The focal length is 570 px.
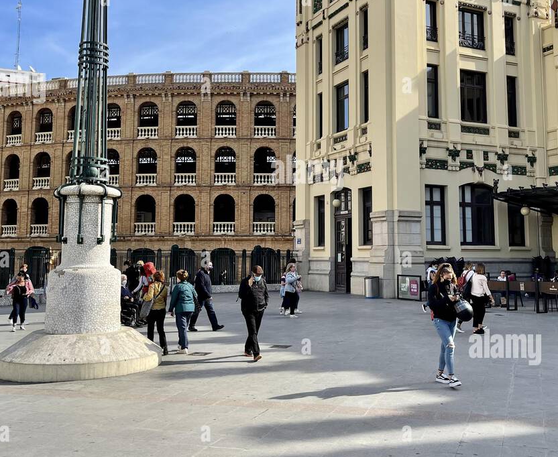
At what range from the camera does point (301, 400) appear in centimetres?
729

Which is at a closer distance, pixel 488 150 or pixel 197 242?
pixel 488 150

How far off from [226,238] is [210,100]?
406 inches

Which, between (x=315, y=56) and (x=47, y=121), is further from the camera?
(x=47, y=121)

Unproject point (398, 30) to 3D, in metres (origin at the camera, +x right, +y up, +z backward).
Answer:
(4.68, 7.75, -21.90)

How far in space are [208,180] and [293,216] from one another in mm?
6771

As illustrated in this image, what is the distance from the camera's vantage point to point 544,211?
22.4 m

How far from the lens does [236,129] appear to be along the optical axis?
139 feet

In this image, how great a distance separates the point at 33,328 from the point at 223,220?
27990 mm

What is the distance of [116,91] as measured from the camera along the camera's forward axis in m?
43.4

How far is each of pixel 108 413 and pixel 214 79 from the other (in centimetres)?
3840

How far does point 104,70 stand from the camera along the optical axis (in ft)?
32.4

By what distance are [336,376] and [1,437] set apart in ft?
14.6

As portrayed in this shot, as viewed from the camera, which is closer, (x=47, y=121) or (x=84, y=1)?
(x=84, y=1)

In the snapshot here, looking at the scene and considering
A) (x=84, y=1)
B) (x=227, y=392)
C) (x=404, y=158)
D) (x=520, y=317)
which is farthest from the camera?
(x=404, y=158)

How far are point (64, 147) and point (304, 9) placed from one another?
923 inches

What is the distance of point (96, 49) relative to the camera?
9749 millimetres

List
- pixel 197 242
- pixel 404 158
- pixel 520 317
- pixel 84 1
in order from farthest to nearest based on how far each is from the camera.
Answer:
pixel 197 242
pixel 404 158
pixel 520 317
pixel 84 1

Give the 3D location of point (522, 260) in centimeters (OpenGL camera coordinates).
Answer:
(1007, -134, -2332)

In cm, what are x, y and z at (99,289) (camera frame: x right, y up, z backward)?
(-280, -95, -918)

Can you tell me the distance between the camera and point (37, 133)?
4480 cm

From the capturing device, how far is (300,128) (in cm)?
2844

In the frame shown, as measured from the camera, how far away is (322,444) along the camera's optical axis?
5589 mm
